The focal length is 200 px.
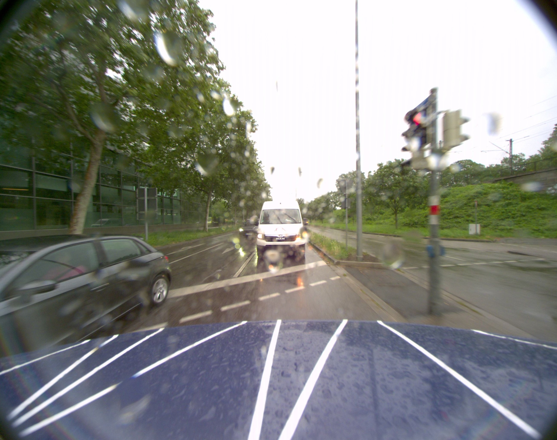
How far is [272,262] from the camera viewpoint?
7.46 meters

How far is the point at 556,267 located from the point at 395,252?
4915 mm

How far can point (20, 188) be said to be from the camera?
22463mm

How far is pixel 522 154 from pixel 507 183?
66.2 m

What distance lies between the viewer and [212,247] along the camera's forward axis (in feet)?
41.4

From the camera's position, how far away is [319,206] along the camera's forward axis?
6603 centimetres

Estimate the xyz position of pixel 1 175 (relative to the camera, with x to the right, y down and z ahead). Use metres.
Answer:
(-26.45, -4.39, 18.59)

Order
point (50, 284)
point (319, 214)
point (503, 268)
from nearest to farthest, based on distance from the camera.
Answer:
point (50, 284) → point (503, 268) → point (319, 214)

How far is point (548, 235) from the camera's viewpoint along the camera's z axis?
48.4 ft

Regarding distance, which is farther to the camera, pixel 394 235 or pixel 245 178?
pixel 245 178

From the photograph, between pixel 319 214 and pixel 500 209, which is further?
pixel 319 214

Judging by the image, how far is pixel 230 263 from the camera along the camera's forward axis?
7.80 metres

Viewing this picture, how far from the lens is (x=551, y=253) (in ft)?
32.1

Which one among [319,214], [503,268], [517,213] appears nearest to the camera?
[503,268]

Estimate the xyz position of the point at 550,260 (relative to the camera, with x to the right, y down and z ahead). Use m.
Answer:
(10.57, 1.50, 7.64)

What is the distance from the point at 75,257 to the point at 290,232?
21.3 feet

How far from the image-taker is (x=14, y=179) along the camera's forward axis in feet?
59.6

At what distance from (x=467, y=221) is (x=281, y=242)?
23.6 m

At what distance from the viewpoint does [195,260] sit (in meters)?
8.64

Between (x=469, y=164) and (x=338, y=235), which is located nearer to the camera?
(x=338, y=235)

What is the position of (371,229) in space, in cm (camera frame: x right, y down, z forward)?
(1308, 101, 2789)

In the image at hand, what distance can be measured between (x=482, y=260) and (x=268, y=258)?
8594mm

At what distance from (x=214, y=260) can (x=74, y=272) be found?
19.7 ft
